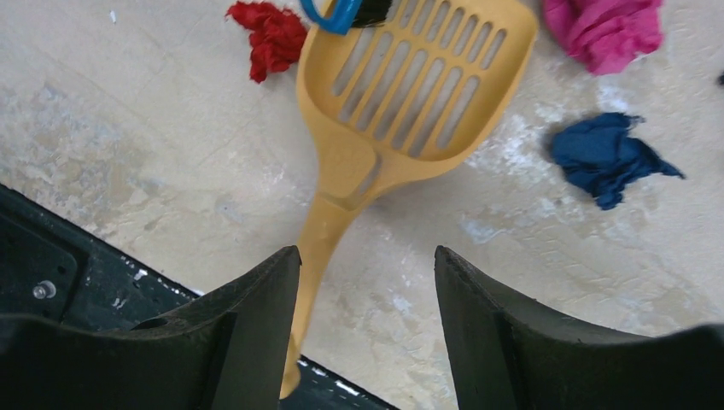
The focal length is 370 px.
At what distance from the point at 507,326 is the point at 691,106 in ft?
0.686

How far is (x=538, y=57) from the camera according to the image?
0.202 meters

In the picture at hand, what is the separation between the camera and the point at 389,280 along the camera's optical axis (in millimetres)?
243

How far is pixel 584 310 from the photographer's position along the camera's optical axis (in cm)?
23.2

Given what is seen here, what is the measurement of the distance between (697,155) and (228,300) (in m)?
0.250

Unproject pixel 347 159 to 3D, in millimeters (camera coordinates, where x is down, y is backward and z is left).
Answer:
(-23, -166, 10)

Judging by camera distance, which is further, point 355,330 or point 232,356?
point 355,330

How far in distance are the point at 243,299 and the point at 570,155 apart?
0.599ft

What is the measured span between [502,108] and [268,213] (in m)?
0.154

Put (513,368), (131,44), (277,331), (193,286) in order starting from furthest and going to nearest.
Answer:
(193,286) > (131,44) > (277,331) > (513,368)

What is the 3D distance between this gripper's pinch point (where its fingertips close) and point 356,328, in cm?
12.0

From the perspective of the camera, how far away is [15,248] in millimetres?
262

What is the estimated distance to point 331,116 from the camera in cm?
22.1

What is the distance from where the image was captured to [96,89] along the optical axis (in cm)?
23.7

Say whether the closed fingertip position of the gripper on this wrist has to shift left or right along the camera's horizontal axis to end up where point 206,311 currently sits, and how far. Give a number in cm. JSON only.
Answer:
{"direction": "left", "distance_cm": 3.6}

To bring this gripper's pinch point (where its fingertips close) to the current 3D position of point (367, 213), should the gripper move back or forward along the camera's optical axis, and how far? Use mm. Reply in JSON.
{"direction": "forward", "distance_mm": 86}

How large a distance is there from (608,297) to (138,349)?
25.8cm

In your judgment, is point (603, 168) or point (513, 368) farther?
point (603, 168)

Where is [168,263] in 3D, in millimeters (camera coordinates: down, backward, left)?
(38, -261, 142)

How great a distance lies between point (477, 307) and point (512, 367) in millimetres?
27

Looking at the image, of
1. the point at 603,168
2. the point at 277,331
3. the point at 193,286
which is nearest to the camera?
the point at 277,331

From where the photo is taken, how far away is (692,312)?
224mm

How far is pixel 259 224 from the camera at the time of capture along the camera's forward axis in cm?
24.5

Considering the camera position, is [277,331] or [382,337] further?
[382,337]

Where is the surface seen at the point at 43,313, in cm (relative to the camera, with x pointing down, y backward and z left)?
(7.7, -27.3, 24.3)

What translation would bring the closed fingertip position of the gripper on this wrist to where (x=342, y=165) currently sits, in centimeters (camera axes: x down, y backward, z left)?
(-4.6, -1.8, 1.0)

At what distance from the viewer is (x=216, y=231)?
0.821 ft
